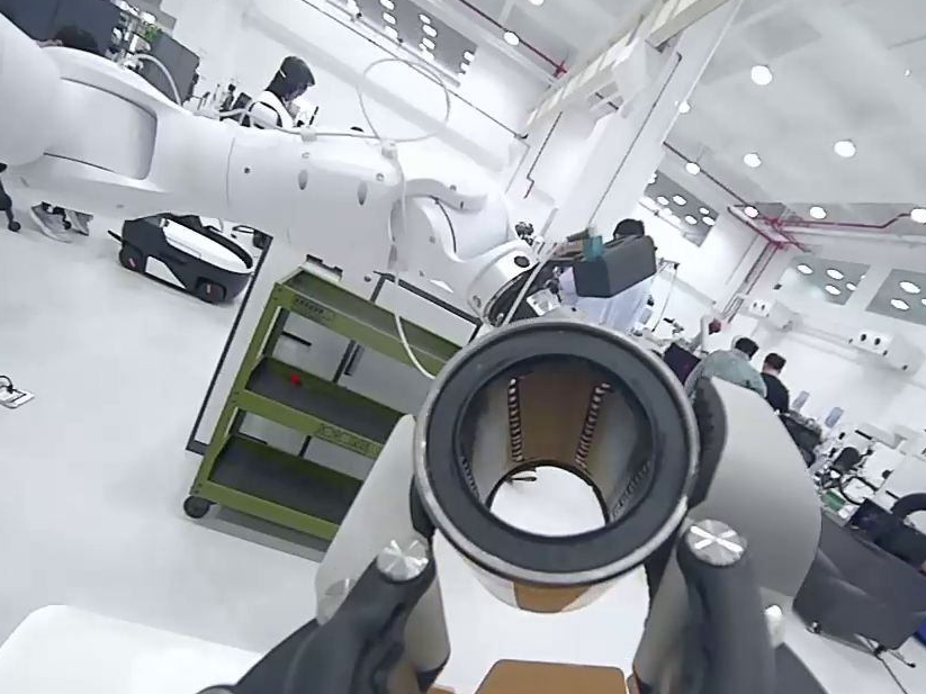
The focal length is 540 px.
Query: Depth of the large black-lined bearing @ (x=569, y=395) from the viewer?
A. 3.9 cm
B. 6.7 cm
C. 11.4 cm
D. 2.3 cm
Result: C.
Query: Tell me if the large black-lined bearing @ (x=569, y=395) is wider than 3 cm.
A. Yes
B. No
Result: A.
